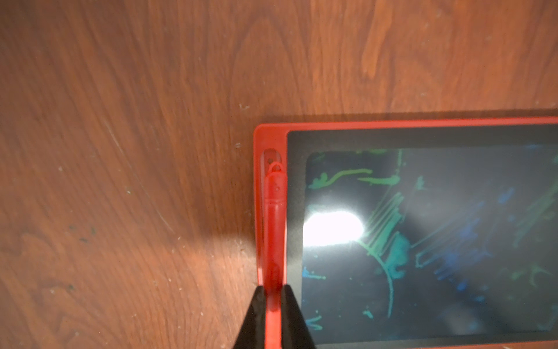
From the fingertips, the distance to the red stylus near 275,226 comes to 1.4 inches.
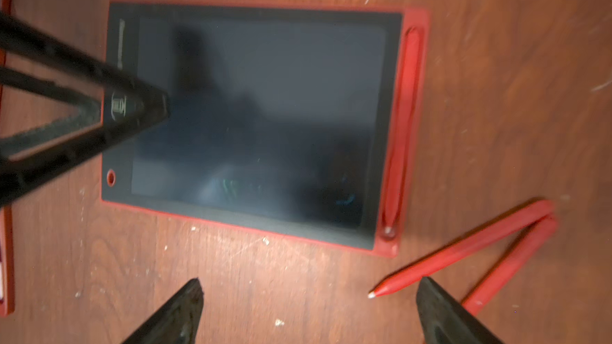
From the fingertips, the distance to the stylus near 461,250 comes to 4.0 inches.
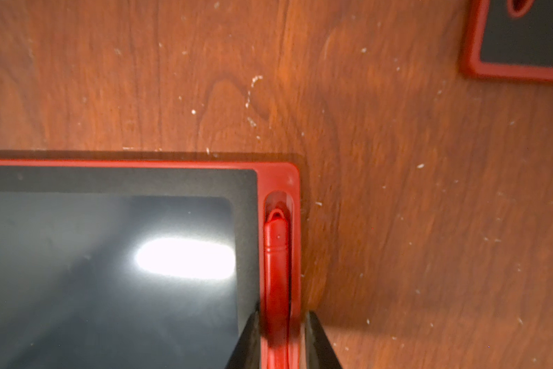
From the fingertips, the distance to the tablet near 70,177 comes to 3.9 inches.
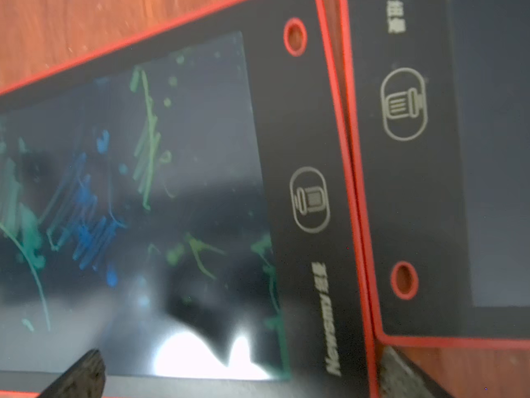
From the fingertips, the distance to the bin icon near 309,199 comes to 2.3 inches.
